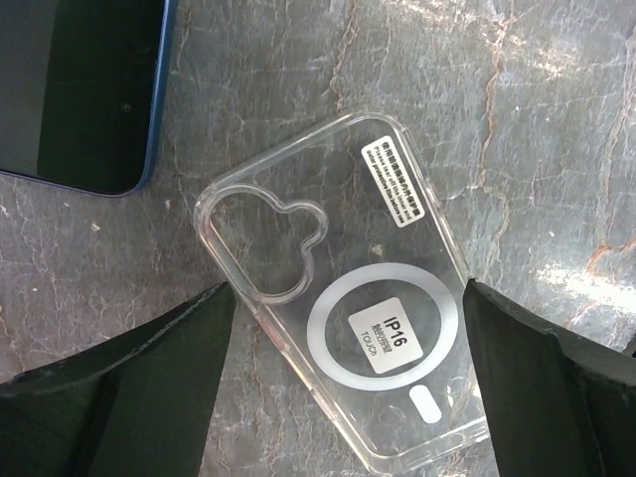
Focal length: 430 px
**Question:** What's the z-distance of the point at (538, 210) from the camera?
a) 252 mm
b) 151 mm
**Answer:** b

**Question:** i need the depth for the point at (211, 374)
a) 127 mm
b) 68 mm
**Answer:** a

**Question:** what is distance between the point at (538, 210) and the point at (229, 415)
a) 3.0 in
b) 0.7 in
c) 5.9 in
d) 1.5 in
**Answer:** c

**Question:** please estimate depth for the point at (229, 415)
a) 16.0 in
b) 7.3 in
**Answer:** b

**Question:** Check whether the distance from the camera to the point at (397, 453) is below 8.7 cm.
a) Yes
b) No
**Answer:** b

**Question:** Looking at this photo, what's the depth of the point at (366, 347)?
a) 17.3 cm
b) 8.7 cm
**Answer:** a

